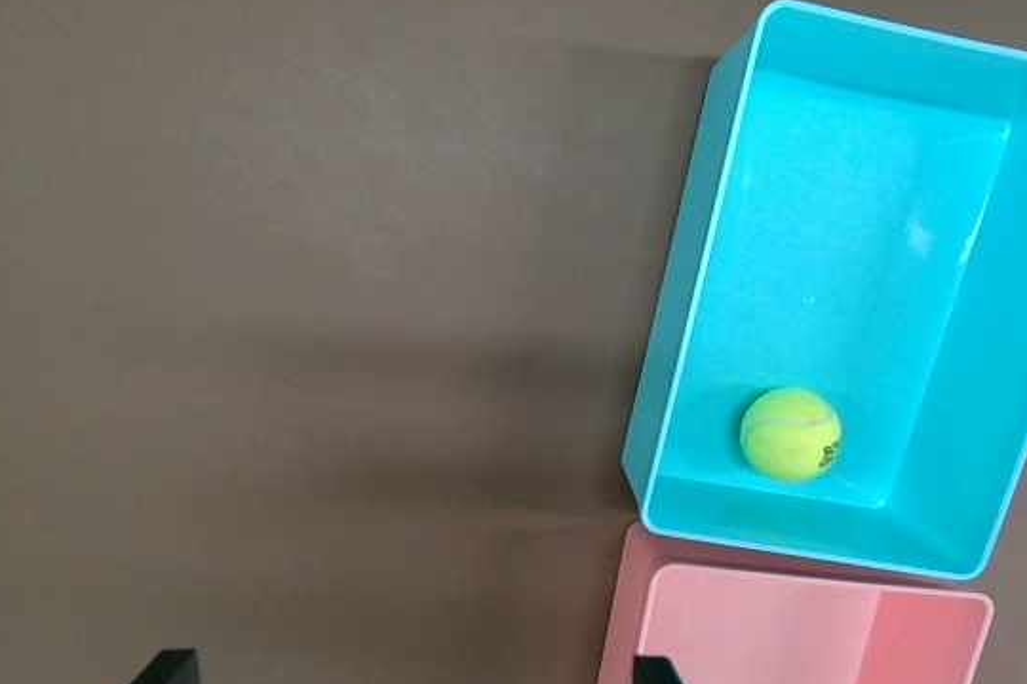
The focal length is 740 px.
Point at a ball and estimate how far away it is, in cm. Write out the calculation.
Location: (790, 434)
Endpoints: (791, 386), (791, 481)
Span in the image = 481 - 386 = 95 px
True span: about 6.7 cm
Distance from the camera = focal length * true span / span in the image = 740 * 6.7 / 95 = 52.2 cm
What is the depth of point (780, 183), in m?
0.524
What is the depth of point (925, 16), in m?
0.504
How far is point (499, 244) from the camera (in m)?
0.527
